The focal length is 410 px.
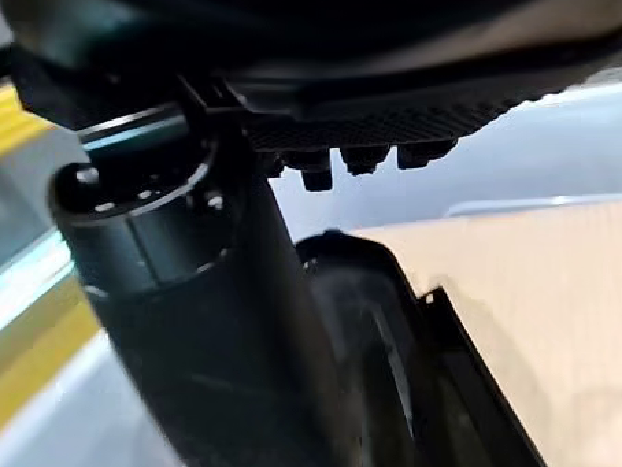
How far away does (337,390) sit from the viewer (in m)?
0.077

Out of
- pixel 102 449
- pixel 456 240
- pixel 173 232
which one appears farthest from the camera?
pixel 456 240

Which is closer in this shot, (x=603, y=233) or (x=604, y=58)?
(x=604, y=58)

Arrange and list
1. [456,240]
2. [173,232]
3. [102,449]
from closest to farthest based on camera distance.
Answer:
1. [173,232]
2. [102,449]
3. [456,240]

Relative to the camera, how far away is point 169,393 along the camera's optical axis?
0.060 m

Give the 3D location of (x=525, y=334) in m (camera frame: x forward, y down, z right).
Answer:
(0.221, 0.055, 0.116)

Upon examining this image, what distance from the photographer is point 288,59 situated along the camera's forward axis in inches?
2.01

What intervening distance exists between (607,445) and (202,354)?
0.190m

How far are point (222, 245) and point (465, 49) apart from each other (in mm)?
38

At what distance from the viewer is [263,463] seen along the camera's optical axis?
69mm

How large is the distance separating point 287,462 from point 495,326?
0.638ft

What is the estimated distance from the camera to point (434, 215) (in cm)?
33.7

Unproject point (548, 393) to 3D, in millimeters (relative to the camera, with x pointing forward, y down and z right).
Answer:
(191, 76, 113)

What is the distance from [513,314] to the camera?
23.4 cm

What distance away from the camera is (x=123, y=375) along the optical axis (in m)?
0.235

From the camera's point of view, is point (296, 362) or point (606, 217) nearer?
point (296, 362)

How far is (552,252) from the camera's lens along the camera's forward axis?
26.2cm

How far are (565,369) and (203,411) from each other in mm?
200

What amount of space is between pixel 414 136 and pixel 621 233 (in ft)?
0.842

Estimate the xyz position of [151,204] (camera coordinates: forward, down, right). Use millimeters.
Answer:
(52, -4, -20)

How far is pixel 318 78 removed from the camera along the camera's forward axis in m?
0.053

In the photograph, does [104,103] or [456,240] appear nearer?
[104,103]

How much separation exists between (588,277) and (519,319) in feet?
0.169
